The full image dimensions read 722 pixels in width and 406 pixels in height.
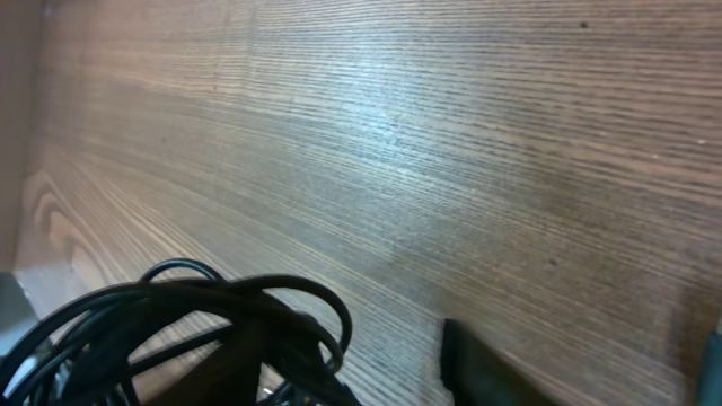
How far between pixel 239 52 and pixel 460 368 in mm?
289

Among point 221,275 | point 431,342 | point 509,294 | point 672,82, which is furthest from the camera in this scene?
point 221,275

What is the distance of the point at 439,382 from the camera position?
0.181 meters

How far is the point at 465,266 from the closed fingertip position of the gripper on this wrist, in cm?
9.5

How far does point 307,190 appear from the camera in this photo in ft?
0.787

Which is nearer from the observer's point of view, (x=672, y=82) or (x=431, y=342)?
(x=672, y=82)

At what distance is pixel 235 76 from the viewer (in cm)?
29.3

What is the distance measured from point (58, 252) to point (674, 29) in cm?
72.9

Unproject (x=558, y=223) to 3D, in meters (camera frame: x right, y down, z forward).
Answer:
(0.084, 0.009, 0.151)

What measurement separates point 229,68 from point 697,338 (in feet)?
1.059

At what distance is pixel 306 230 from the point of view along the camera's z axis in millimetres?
238

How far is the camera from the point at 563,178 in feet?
0.495

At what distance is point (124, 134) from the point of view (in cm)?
42.1

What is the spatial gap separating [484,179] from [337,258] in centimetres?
9.8

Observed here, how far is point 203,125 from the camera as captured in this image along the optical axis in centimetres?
31.8

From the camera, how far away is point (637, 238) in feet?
0.444

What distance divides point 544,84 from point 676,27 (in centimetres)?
4.5

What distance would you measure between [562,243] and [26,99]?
89.3 centimetres

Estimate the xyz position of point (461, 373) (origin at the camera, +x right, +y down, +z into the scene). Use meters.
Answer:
(0.022, 0.036, 0.077)

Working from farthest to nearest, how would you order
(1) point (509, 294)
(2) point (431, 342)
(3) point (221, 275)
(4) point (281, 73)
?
(3) point (221, 275)
(4) point (281, 73)
(2) point (431, 342)
(1) point (509, 294)

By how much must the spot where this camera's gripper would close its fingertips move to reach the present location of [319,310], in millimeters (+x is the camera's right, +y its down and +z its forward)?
(-23, 33, 134)

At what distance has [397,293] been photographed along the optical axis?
0.644 feet

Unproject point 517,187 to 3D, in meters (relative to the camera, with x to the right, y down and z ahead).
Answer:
(0.071, -0.006, 0.162)

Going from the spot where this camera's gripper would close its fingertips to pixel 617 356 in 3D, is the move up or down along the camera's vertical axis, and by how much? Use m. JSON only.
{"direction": "down", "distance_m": 0.024}

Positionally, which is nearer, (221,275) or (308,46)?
(308,46)

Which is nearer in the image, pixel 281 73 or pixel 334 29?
pixel 334 29

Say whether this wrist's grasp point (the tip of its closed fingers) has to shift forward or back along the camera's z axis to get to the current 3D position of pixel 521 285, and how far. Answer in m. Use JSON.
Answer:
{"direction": "forward", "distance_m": 0.064}
